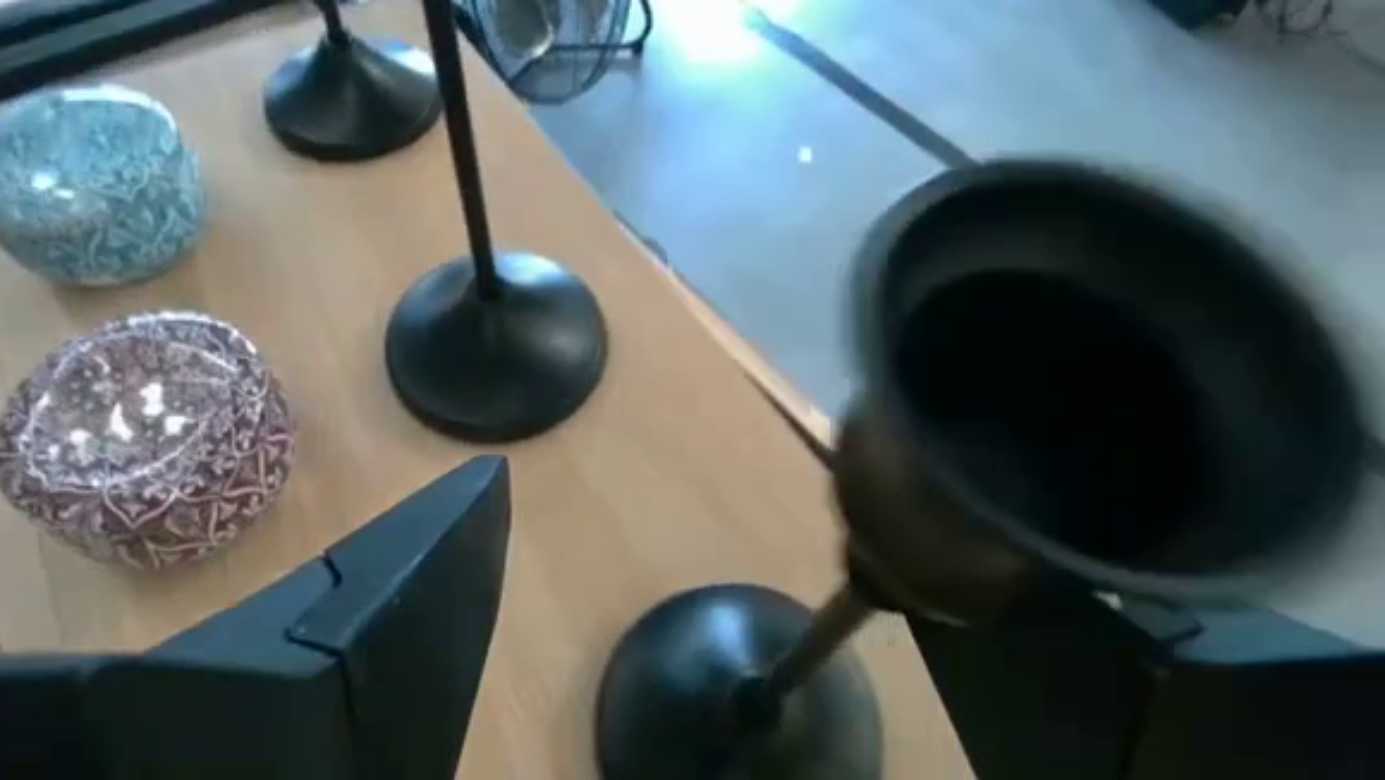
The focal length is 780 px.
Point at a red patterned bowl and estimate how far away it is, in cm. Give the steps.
Location: (144, 441)
Opposite edges: (57, 349), (238, 530)
Size in the image = √((238 − 57)² + (530 − 349)²) = 256 px
Actual size ≈ 6.4 cm
Depth = focal length × actual size / size in the image = 780 × 6.4 / 256 = 19.5 cm
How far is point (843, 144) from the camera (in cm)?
187.7
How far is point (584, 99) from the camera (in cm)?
191.2
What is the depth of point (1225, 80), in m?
2.127
